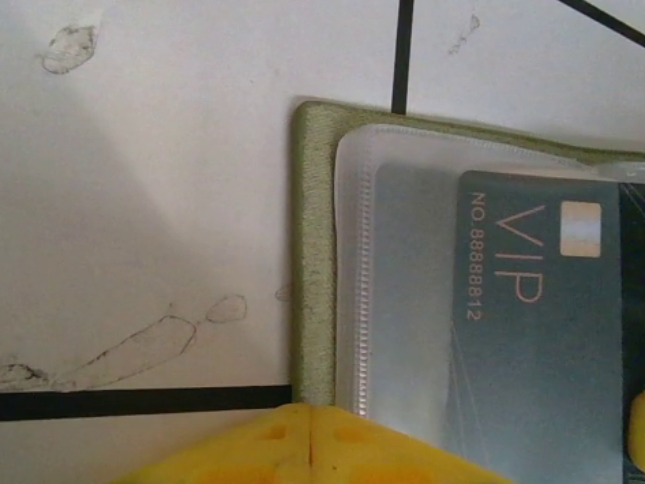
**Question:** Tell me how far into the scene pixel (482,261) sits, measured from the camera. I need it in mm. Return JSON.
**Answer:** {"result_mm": 104}

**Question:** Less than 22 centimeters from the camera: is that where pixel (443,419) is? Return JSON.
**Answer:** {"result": true}

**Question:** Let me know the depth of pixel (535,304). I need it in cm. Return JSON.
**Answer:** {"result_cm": 10.8}

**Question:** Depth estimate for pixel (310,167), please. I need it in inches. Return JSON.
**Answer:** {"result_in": 3.8}

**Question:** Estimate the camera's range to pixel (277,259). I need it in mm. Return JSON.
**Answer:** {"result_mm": 95}

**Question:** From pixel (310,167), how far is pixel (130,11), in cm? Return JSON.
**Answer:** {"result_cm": 3.8}

